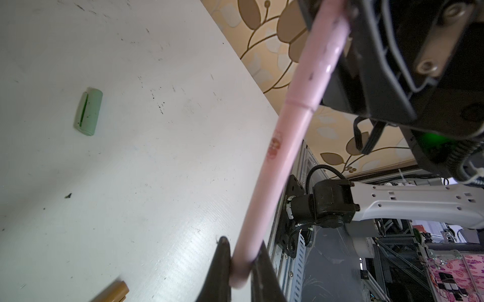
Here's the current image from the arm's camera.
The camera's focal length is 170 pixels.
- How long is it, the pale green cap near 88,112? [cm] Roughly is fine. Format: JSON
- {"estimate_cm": 6}
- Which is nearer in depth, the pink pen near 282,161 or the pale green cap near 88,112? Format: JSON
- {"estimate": "pink pen"}
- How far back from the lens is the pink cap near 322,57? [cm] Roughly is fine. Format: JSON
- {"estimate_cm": 6}
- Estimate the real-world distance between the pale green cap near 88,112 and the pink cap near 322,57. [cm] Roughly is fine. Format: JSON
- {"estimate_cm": 26}
